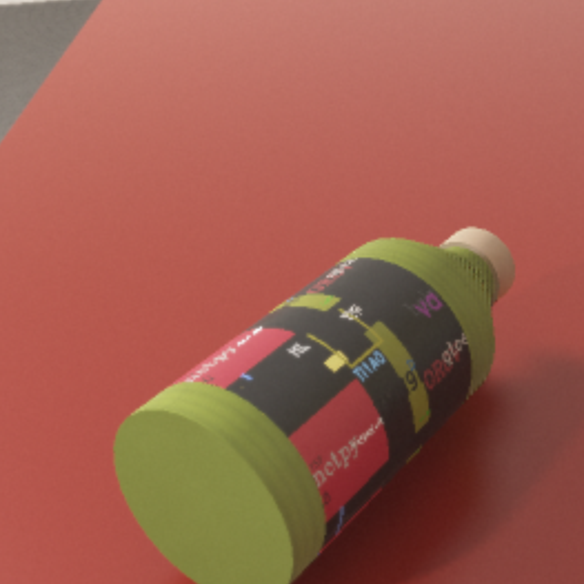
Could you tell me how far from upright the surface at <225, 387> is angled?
87 deg.

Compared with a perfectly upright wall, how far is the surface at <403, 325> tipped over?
50 deg.

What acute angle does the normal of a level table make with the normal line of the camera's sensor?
62 deg.

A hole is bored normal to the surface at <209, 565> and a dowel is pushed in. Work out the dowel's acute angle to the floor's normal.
90 deg.

